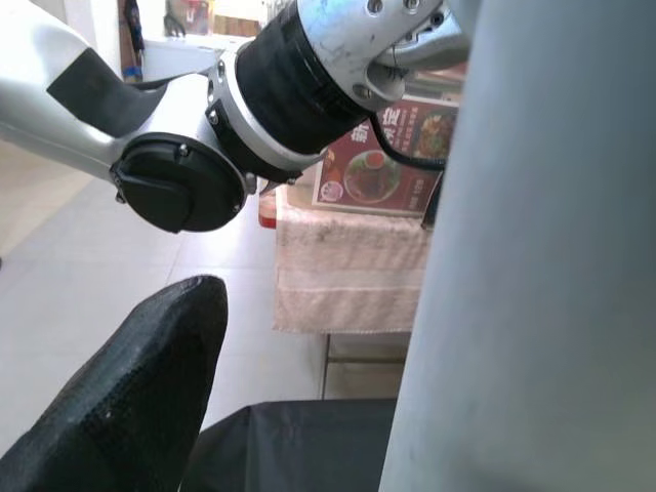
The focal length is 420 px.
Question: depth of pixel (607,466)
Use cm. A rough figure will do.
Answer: 6 centimetres.

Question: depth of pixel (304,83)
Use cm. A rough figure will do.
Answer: 16 centimetres.

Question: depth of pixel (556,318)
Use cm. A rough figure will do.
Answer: 6 centimetres.

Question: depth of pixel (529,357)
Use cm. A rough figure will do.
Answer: 6 centimetres.

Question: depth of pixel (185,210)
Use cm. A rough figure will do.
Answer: 21 centimetres.

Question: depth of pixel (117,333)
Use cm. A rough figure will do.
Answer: 7 centimetres.

